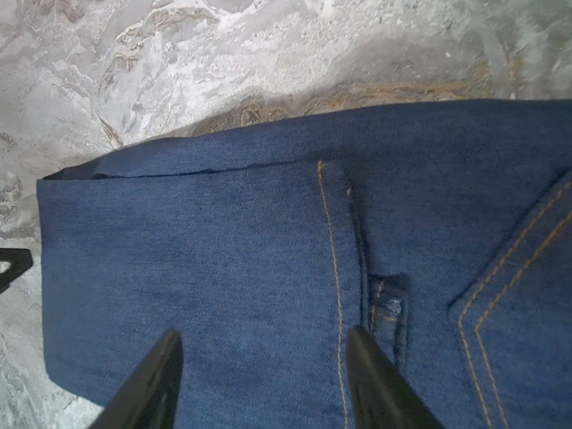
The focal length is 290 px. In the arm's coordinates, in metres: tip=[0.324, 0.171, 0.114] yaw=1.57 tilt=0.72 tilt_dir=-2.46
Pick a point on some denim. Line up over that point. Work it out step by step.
Denim: pixel (516, 218)
Where the gripper would land: (329, 289)
Gap right in the image ≈ 0.081 m
Gap up in the image ≈ 0.037 m
Image right, in the arm's axes = (cos(yaw), sin(yaw)) = (cos(1.57), sin(1.57)) = (0.001, 1.000)
Image up, in the arm's axes = (-sin(yaw), cos(yaw)) = (-1.000, 0.001)
Move = gap right × image right + gap up × image up = 0.081 × (0.001, 1.000) + 0.037 × (-1.000, 0.001) = (-0.037, 0.081) m
Target = tip + move = (0.324, 0.171) + (-0.037, 0.081) = (0.287, 0.252) m
Distance to move = √((-0.037)² + 0.081²) = 0.089 m
Already lined up (within 0.02 m)? 0.089 ≥ 0.02, so no
